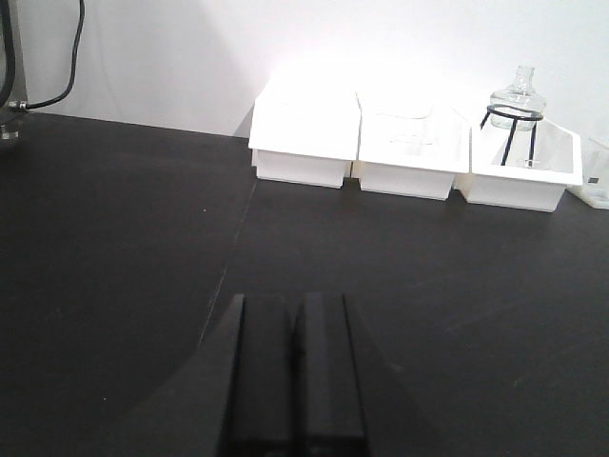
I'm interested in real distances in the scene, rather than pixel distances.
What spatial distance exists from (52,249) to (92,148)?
31.7cm

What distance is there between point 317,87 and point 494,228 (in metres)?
0.396

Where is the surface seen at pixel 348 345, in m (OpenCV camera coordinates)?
(0.011, 0.027, 0.093)

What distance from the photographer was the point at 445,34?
0.799 meters

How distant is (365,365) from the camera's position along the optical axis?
3.45 inches

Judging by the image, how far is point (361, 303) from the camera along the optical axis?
438mm

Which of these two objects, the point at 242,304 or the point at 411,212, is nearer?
the point at 242,304

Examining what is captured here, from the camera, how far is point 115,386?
321 millimetres

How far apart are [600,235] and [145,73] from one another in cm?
76.2

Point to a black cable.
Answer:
(73,65)

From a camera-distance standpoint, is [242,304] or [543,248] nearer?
[242,304]

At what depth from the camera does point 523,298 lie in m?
0.476

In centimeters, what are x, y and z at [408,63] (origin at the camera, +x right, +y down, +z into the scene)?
(20.4, -25.2, 82.2)

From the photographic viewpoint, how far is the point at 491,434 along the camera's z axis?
0.317m

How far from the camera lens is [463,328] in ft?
1.373

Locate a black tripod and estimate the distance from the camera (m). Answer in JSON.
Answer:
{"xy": [514, 129], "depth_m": 0.686}

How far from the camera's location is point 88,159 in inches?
27.51

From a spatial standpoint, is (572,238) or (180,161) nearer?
(572,238)

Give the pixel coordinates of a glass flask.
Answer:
[520,89]

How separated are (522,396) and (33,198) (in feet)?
1.785
